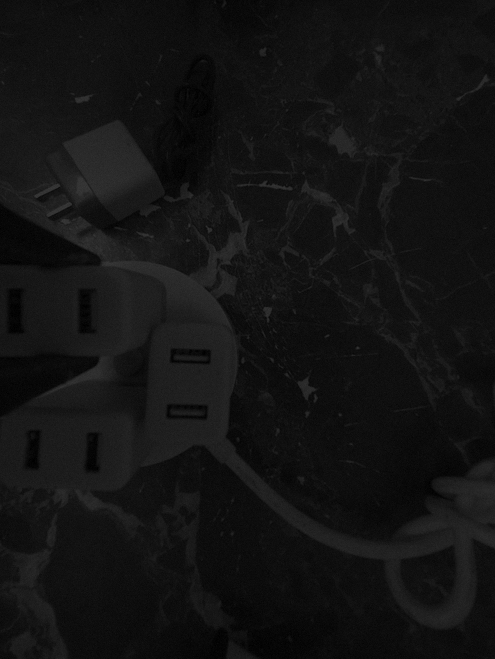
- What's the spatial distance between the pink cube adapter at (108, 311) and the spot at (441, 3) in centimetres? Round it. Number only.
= 29
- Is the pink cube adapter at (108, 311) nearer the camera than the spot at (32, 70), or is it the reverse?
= pink cube adapter at (108, 311)
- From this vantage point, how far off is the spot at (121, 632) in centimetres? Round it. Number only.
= 17
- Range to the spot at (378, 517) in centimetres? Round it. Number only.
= 17
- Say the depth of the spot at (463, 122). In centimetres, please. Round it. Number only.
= 17
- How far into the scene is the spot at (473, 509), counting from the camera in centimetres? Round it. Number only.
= 15
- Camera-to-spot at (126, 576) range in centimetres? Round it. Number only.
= 17
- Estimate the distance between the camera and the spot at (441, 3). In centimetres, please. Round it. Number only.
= 17
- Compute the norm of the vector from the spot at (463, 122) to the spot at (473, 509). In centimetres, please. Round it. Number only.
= 23
